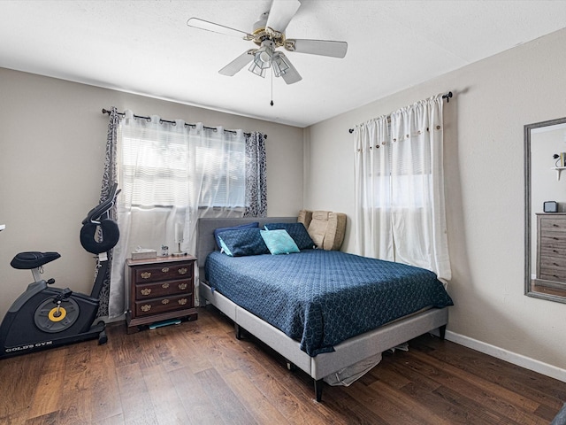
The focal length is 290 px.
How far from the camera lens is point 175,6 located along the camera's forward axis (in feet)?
6.23

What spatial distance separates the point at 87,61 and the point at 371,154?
3038mm

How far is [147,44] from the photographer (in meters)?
2.32

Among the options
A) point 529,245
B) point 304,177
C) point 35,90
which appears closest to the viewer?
point 529,245

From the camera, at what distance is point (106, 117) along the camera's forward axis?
318 cm

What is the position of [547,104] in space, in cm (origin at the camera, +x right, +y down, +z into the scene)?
(202, -83, 220)

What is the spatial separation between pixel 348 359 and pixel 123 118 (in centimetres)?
328

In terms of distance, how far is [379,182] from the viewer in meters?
3.39

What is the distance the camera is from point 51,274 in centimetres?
292

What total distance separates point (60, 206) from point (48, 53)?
4.62ft

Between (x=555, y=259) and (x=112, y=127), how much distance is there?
4.23 m

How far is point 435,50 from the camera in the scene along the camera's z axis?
94.9 inches

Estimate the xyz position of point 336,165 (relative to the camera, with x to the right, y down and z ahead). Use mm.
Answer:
(765, -677, 4113)

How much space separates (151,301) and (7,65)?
2598 millimetres

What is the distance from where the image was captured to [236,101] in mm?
3555

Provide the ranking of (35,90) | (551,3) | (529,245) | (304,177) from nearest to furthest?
(551,3), (529,245), (35,90), (304,177)

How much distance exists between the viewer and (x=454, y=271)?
2754 mm

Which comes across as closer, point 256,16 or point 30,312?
point 256,16

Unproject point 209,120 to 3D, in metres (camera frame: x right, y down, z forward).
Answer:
(-0.99, -1.23, 3.85)

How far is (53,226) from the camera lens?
290 cm

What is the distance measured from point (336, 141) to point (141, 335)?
338cm

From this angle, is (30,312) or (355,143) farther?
(355,143)

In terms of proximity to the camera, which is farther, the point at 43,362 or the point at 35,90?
the point at 35,90
